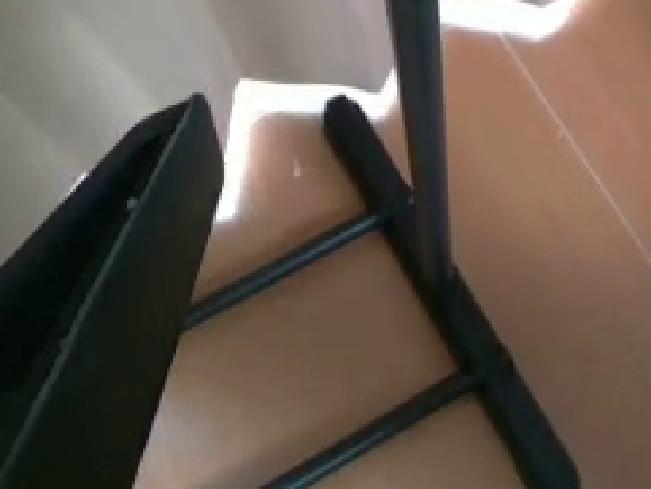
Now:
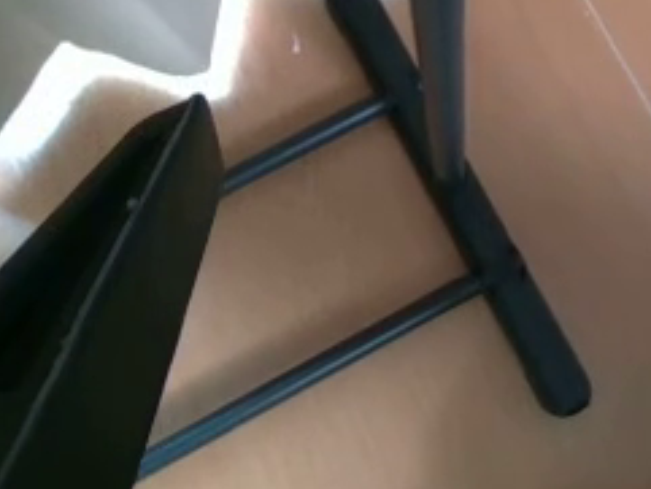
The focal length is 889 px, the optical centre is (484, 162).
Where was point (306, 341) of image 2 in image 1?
[305, 444]
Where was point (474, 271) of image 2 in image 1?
[463, 368]
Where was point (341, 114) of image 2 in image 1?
[338, 228]
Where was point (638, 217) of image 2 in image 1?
[615, 315]
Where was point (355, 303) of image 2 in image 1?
[352, 405]
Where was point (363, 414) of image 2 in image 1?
out of view
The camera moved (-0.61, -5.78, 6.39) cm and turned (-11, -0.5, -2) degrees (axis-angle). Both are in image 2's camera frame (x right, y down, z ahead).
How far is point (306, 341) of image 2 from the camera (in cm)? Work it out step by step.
In image 1: (305, 444)
Lens distortion: small
Without the rotation = (305, 444) rotated by (11, 0.5, 2) degrees = (314, 259)
Parallax in y = 259 - 341 = -82 px
Pixels from centre = 259 - 162 = 97 px
Depth = (focal length * move down - pixels from centre * move ahead) / parallax = (889 * (-5.78) - 97 * 6.39) / (-82) = (-5138.42 - 619.83) / (-82) = -5758.25 / (-82) = 70.2 cm
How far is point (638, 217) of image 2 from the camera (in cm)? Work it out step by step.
In image 1: (615, 315)
Lens distortion: small
Without the rotation = (615, 315) rotated by (11, 0.5, 2) degrees = (619, 147)
Parallax in y = 147 - 217 = -70 px
Pixels from centre = 147 - 162 = -15 px
Depth = (focal length * move down - pixels from centre * move ahead) / parallax = (889 * (-5.78) - (-15) * 6.39) / (-70) = (-5138.42 - (-95.85)) / (-70) = -5042.57 / (-70) = 72.0 cm
